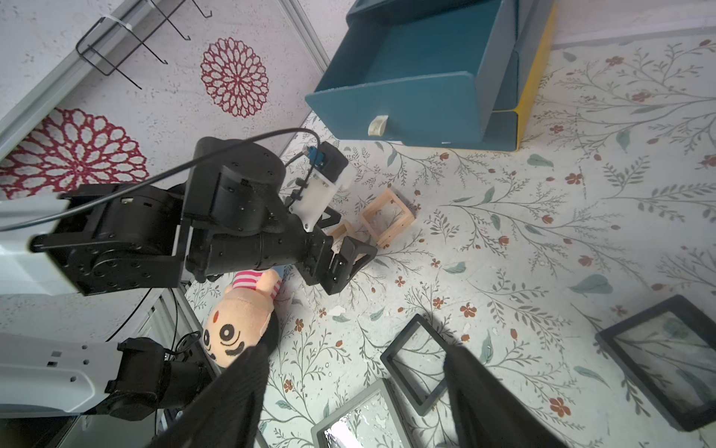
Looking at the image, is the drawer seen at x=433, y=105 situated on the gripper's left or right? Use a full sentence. The lateral correction needed for the drawer seen at x=433, y=105 is to the right.
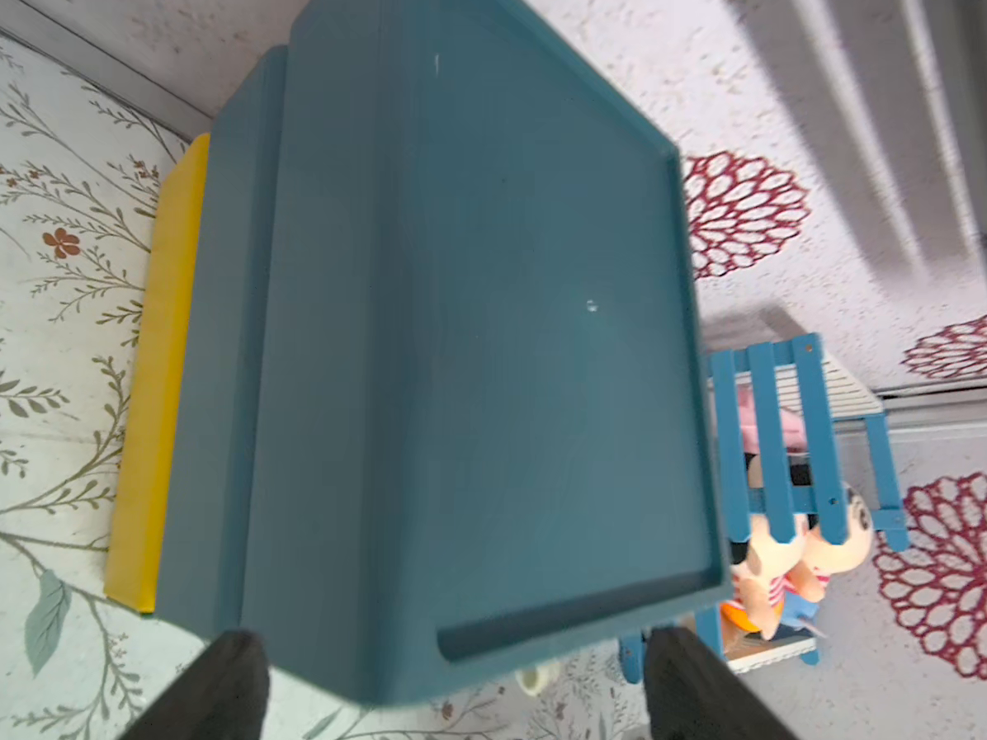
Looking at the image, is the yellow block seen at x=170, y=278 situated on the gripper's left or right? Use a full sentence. The lateral correction needed for the yellow block seen at x=170, y=278 is to the left.
